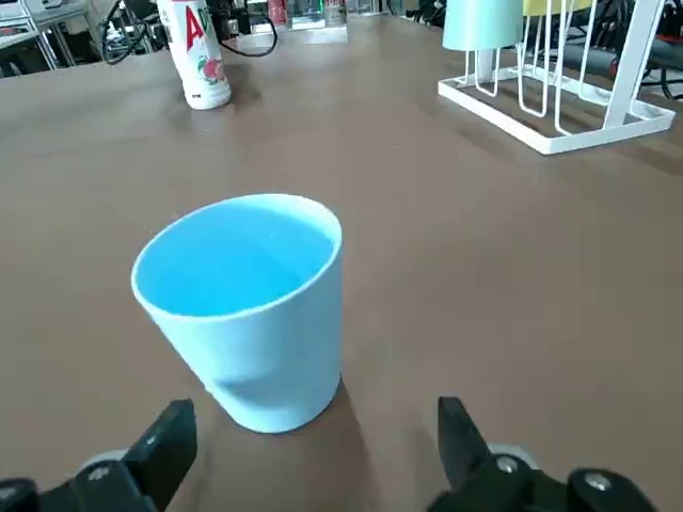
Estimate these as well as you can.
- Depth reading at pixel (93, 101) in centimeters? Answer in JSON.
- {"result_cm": 73}
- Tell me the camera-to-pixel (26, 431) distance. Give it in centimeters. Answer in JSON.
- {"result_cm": 20}
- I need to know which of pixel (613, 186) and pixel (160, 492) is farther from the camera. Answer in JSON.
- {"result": "pixel (613, 186)"}
